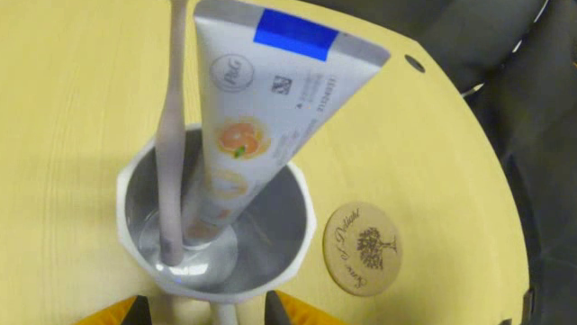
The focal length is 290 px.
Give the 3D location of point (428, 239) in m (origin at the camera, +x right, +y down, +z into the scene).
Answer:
(0.178, 0.098, 0.314)

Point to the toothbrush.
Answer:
(172, 111)

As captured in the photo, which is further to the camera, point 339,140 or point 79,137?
point 339,140

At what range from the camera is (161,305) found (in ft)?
0.536

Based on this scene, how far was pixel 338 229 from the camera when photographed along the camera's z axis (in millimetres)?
259

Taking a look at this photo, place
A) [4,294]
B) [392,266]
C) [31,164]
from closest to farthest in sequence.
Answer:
[4,294] → [31,164] → [392,266]

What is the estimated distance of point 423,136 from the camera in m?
0.423

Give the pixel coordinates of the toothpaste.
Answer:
(264, 93)

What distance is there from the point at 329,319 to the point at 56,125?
269 millimetres

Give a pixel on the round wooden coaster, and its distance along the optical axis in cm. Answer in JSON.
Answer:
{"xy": [362, 248], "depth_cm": 26.1}

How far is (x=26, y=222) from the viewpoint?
143mm

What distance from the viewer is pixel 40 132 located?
0.601 ft

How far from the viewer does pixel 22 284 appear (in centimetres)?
11.8

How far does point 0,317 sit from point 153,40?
368 millimetres

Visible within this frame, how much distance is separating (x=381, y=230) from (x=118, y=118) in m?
0.286

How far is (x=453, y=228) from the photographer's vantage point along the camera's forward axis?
13.72 inches

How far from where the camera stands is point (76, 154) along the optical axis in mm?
190

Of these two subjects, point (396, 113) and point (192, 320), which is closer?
point (192, 320)

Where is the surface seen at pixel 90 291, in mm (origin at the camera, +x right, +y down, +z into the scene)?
(-130, 101, 143)

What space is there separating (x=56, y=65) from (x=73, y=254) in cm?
23.9

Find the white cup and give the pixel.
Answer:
[273, 240]
